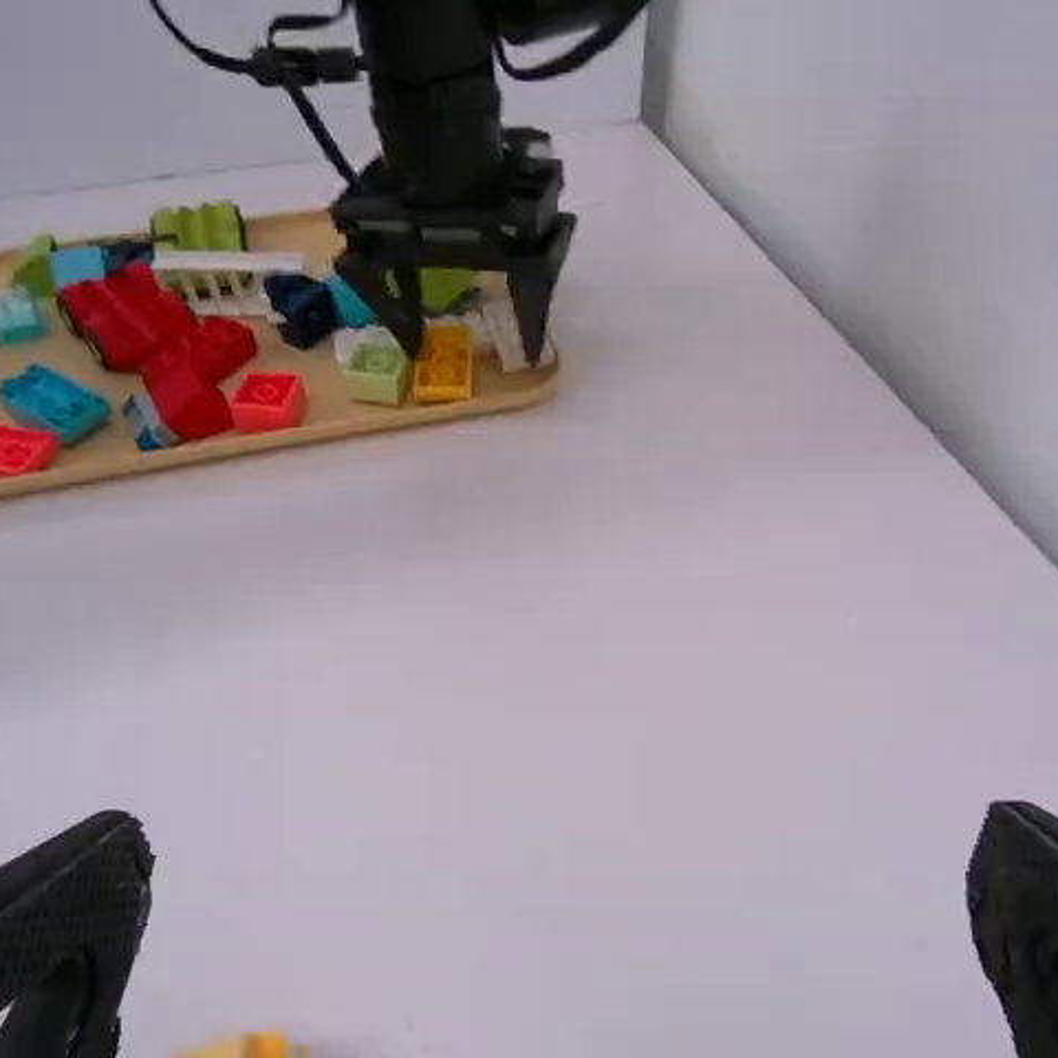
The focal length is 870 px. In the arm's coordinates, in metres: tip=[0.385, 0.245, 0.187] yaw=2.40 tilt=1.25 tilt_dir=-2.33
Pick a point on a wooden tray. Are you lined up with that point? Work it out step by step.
Wooden tray: at (415, 422)
Spot straight below the gripper: below the picture
Offset right in the picture ≈ -0.080 m
Offset up in the picture ≈ 0.360 m
Picture right, in the arm's axes = (cos(yaw), sin(yaw)) = (cos(2.40), sin(2.40)) = (-0.737, 0.675)
Picture up, in the arm's axes = (-sin(yaw), cos(yaw)) = (-0.675, -0.737)
Move = offset right × picture right + offset up × picture up = -0.080 × (-0.737, 0.675) + 0.360 × (-0.675, -0.737) = (-0.184, -0.319) m
New position = tip + move = (0.385, 0.245) + (-0.184, -0.319) = (0.201, -0.074) m
Distance to move = √((-0.184)² + (-0.319)²) = 0.368 m
Lined up (within 0.02 m)? 0.368 ≥ 0.02, so no
